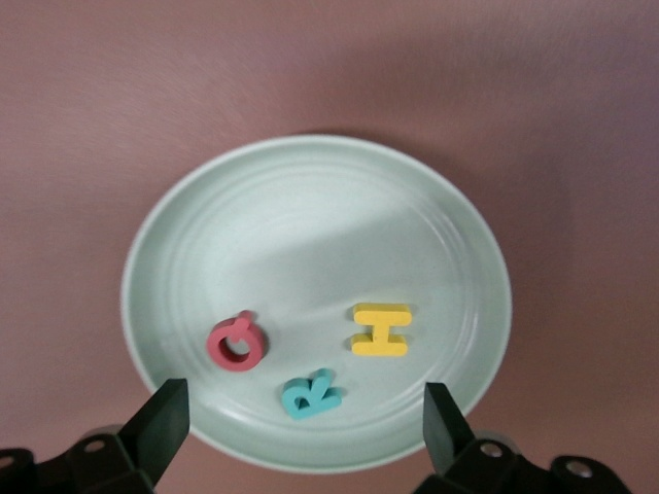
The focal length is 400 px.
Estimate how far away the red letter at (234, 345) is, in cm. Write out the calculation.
Actual size: about 3.3 cm
Opposite edges: (211, 357), (262, 332)
Size in pixels = sqrt((262 - 211)^2 + (357 - 332)^2) = 57 px
Distance from the camera = focal length * actual size / size in pixels = 400 * 3.3 / 57 = 23.2 cm
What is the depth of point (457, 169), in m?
0.20
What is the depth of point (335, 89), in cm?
19.0
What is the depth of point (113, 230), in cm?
21.5
